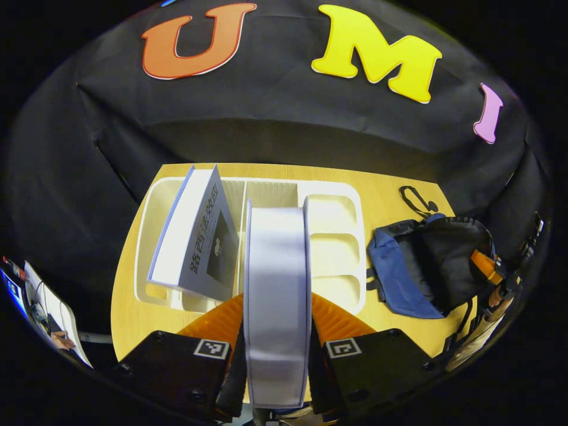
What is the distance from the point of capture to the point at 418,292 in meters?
0.310

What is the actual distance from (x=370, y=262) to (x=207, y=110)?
0.574 meters

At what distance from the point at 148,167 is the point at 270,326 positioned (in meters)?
0.702

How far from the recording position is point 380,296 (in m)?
0.327

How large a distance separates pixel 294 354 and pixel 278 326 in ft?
0.074

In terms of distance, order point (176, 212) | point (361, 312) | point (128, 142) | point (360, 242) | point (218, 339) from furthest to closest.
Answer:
point (128, 142) > point (361, 312) > point (360, 242) > point (176, 212) > point (218, 339)

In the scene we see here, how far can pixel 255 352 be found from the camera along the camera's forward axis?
0.077 meters

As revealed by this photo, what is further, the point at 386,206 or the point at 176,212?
the point at 386,206

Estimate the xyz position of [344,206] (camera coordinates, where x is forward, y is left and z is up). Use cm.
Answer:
(27.7, -9.2, 1.1)

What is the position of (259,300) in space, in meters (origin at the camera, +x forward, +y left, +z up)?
(0.096, 0.014, -0.057)

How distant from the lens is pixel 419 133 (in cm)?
40.3

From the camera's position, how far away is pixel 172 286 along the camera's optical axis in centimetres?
12.5

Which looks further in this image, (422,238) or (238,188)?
(422,238)

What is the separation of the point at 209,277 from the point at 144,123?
1.701 ft

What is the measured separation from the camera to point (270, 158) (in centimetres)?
55.1

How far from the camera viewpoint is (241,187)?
282 mm

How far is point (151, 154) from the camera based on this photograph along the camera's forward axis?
483 millimetres

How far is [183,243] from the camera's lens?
148 mm

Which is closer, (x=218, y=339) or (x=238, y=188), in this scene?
(x=218, y=339)

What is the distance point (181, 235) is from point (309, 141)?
0.453m

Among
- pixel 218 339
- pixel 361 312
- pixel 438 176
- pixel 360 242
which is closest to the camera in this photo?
pixel 218 339

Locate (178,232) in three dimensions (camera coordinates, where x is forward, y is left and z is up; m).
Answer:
(0.155, 0.098, -0.021)

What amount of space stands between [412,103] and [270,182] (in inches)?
18.51
